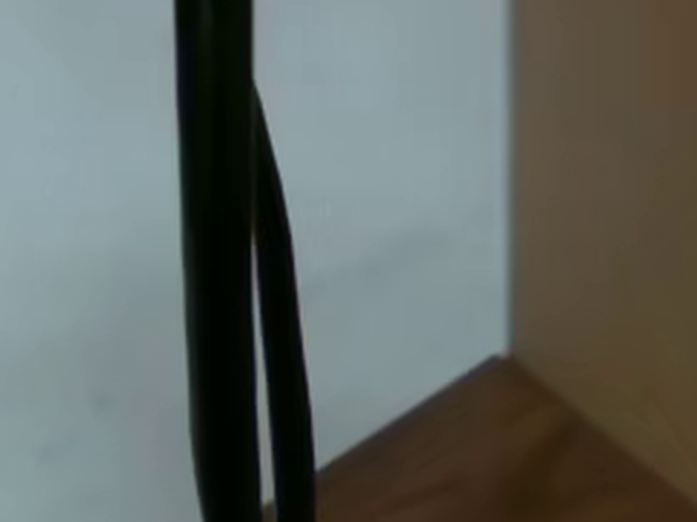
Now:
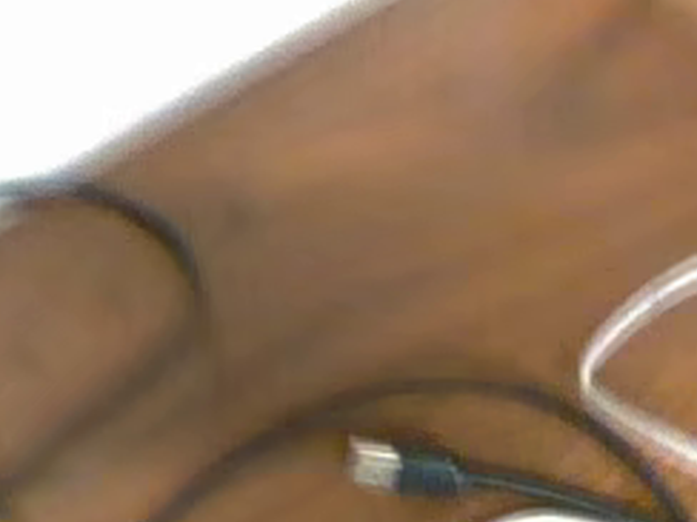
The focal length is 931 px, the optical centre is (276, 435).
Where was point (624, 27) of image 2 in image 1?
[561, 446]
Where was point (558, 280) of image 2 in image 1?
out of view
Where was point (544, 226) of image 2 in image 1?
out of view
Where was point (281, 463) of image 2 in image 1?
out of view
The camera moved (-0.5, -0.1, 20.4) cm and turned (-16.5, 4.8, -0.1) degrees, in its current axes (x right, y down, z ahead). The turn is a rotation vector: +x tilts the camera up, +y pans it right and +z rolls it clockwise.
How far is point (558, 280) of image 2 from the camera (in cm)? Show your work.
Same point in image 1: out of view, so can't triangulate
Depth ~ 30.3 cm
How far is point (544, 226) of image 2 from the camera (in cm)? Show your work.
Same point in image 1: out of view, so can't triangulate
Depth ~ 31.1 cm
